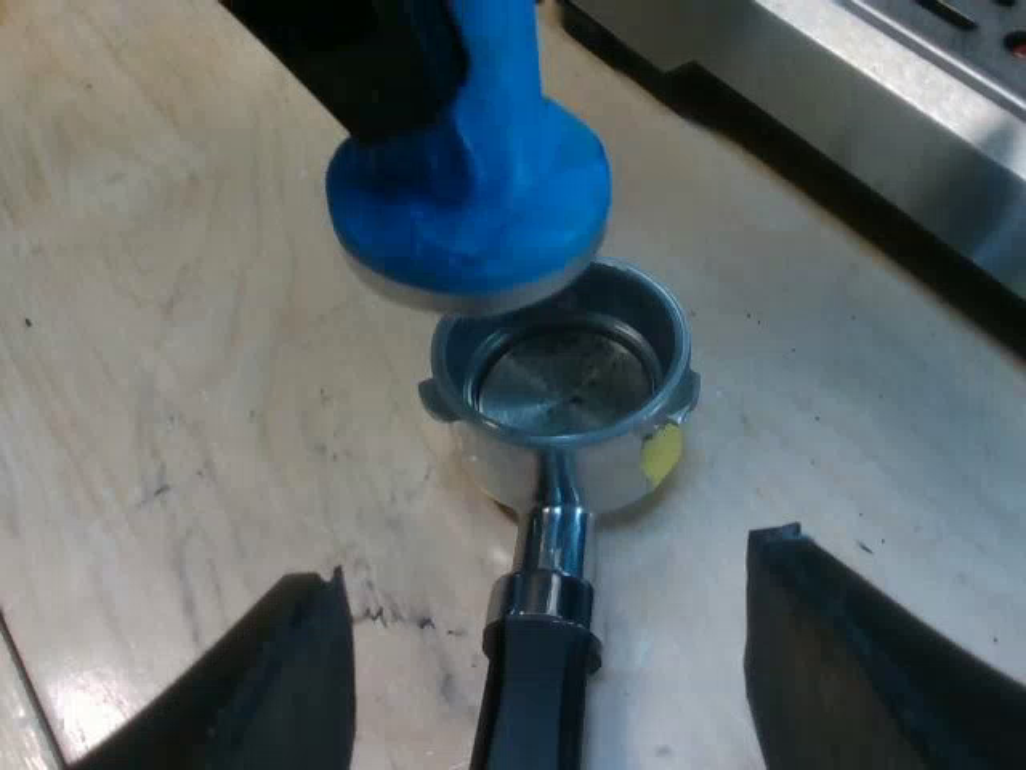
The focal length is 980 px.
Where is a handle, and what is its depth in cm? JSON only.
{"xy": [542, 656], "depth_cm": 19.8}
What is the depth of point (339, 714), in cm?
11.9
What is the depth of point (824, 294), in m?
0.276
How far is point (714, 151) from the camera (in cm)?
31.0
